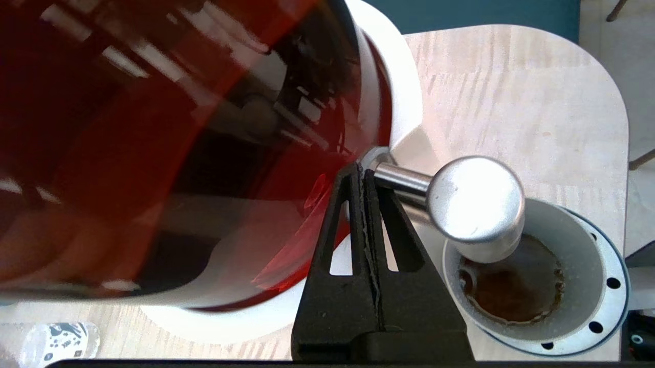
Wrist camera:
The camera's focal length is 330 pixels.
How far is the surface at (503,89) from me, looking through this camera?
39.2 centimeters
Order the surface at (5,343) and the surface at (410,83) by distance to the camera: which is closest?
The surface at (410,83)
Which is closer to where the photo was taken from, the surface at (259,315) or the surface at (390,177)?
The surface at (390,177)
